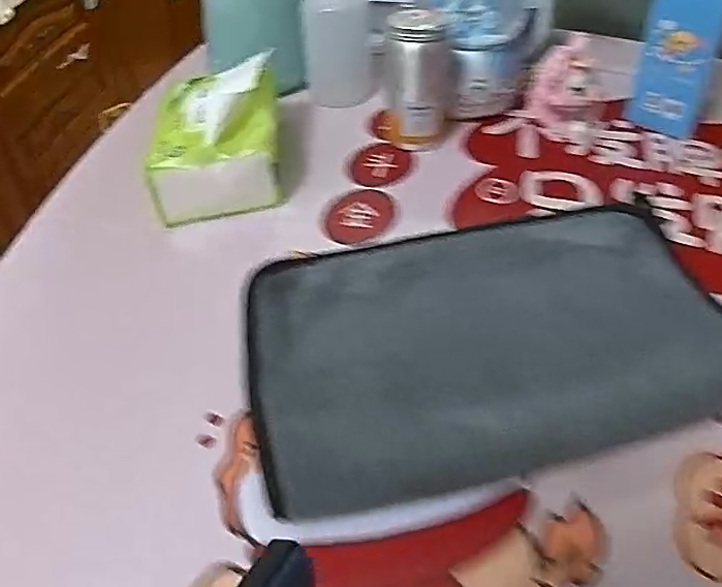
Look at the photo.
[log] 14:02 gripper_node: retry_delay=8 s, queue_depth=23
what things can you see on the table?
tissue pack, grey cloth, silver can, pink figure, blue carton, some containers
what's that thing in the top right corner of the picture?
it's a blue carton with a small orange and yellow picture on it.
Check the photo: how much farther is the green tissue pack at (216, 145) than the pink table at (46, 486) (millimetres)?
115
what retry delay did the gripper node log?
the gripper node logged a retry delay of 8 s.
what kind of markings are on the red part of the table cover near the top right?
big white chinese characters
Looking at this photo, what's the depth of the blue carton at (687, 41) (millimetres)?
467
